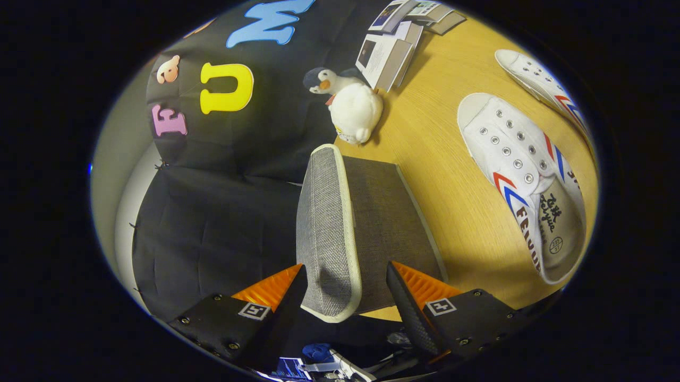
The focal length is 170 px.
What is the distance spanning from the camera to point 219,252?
0.71m

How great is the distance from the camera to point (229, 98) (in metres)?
0.53

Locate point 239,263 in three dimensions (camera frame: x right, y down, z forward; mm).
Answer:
(-554, 399, 733)

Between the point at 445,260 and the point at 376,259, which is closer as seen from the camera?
the point at 376,259

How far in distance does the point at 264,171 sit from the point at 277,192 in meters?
0.18

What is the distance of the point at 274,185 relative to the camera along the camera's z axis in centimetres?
106.1

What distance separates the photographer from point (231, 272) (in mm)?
684

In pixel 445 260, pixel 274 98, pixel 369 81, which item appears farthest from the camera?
pixel 274 98

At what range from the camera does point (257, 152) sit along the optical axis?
2.854ft

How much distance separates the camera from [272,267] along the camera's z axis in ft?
2.64

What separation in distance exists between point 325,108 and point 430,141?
60.6cm

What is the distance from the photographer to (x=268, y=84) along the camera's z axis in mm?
525

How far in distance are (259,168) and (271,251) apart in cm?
58.0

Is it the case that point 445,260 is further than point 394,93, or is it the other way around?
point 394,93

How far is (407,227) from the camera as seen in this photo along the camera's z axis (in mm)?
227

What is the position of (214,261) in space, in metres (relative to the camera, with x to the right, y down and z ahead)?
(-0.688, 0.388, 0.668)

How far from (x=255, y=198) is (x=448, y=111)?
3.448 feet
